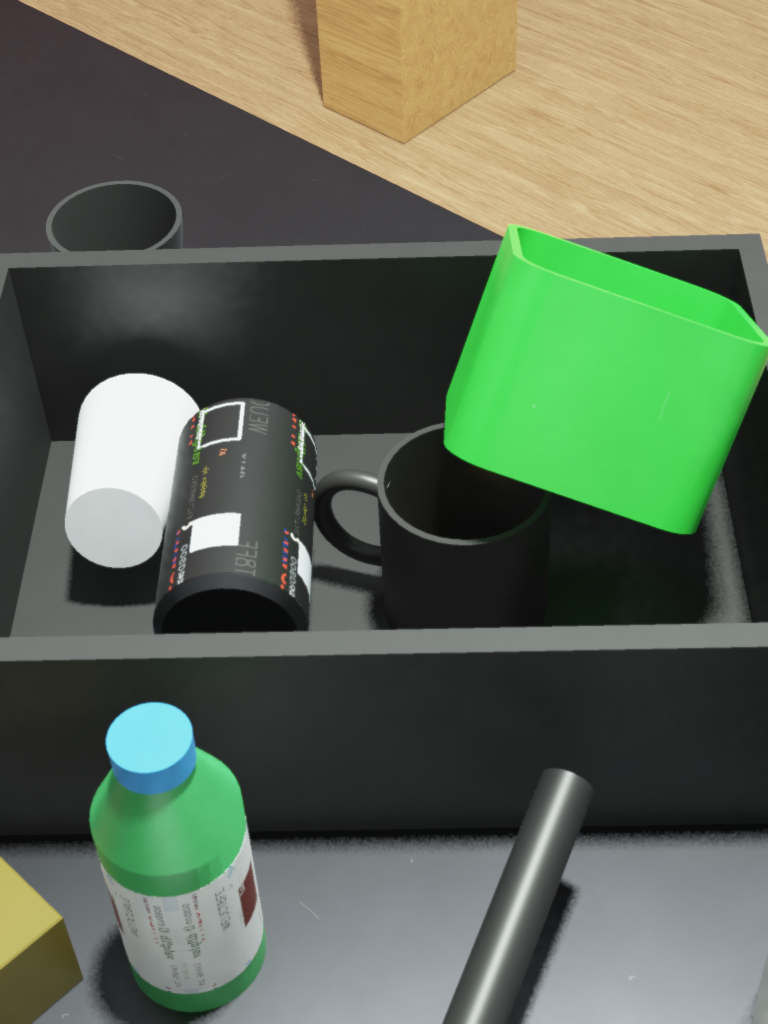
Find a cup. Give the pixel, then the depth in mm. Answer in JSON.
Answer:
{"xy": [125, 468], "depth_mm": 779}

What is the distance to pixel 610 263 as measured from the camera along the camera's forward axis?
78.1cm

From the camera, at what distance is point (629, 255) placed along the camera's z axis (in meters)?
0.806

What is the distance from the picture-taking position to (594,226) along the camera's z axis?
228.5cm

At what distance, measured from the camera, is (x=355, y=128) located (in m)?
2.476

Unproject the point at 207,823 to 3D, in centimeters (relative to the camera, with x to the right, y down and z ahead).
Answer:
(-6.3, 11.1, 59.3)

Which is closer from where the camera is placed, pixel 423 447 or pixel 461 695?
pixel 461 695

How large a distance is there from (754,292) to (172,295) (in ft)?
0.929

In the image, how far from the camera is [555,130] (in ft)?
8.047

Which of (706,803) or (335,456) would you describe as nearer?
(706,803)

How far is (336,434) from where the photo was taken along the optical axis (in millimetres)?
892

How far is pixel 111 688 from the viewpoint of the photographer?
65.1 centimetres

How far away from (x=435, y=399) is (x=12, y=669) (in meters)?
0.311

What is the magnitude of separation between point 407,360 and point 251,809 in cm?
26.0

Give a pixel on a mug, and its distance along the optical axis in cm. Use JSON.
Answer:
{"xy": [449, 510], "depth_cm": 81.2}

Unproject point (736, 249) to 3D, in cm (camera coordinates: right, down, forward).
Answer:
(17.1, -12.7, 80.3)

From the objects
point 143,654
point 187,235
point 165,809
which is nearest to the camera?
point 165,809

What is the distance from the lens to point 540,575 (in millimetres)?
762

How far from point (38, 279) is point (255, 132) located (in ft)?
1.081
